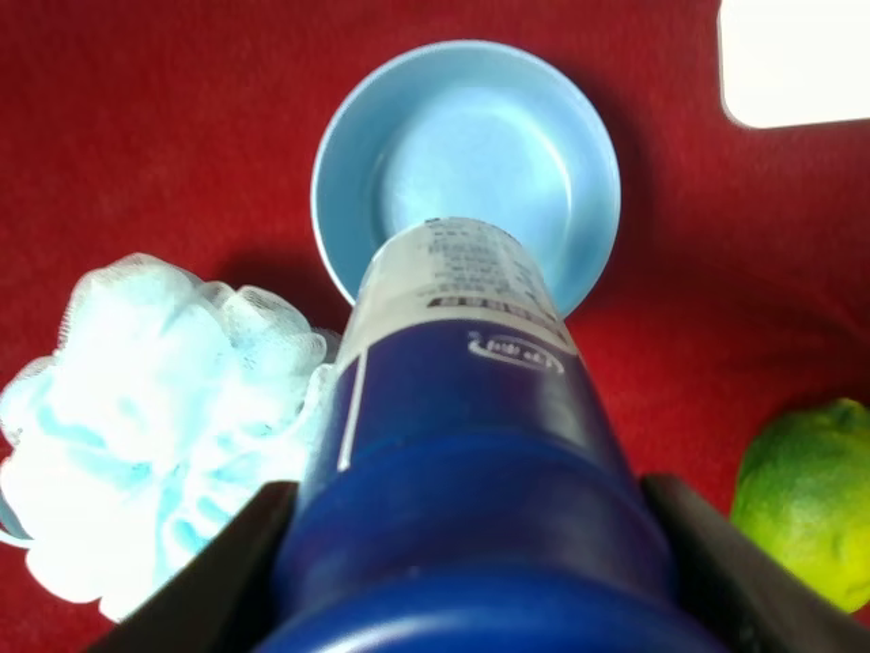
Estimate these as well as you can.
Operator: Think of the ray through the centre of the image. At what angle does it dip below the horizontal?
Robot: about 83 deg
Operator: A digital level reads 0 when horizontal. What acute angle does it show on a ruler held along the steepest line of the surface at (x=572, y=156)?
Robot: about 73 deg
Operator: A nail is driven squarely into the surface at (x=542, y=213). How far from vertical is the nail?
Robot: about 9 deg
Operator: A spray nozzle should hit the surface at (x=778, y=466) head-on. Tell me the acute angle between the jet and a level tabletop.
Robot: about 29 deg
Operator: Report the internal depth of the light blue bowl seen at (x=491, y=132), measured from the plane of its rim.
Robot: about 51 mm
